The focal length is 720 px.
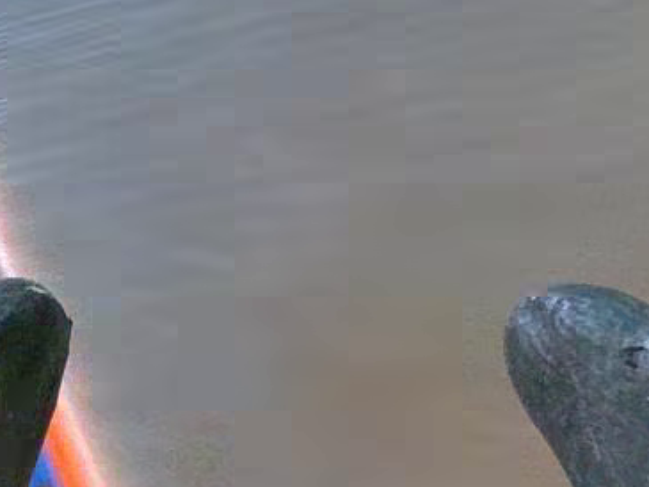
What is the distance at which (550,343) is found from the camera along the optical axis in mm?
93

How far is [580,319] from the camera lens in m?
0.087

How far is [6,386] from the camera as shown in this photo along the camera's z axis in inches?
2.96

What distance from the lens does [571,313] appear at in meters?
0.089

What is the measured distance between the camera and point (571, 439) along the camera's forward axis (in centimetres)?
9.2

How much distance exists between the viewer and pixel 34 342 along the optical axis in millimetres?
86

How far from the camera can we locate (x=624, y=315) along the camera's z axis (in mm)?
83
